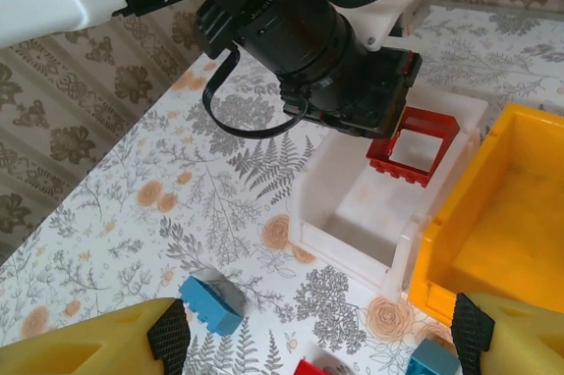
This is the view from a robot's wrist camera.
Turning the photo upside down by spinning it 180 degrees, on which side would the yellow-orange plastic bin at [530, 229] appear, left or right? Left
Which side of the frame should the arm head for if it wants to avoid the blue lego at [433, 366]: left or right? Left
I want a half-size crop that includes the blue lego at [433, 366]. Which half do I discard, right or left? Left
